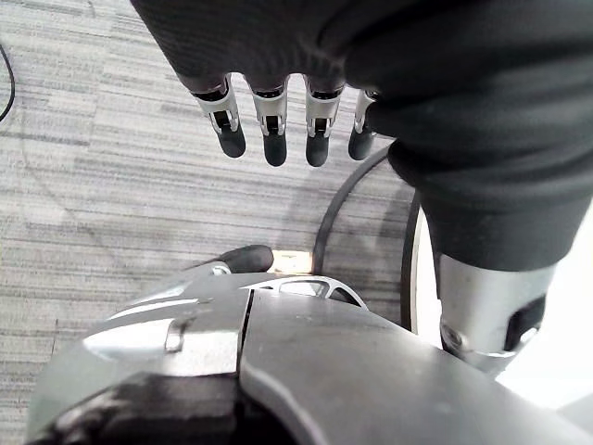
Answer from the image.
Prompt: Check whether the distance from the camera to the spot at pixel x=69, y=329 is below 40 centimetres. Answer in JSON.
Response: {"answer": false}

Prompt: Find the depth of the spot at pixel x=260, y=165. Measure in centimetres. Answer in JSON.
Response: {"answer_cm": 62.2}

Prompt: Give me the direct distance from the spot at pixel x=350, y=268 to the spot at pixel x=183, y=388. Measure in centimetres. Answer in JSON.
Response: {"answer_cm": 55.6}

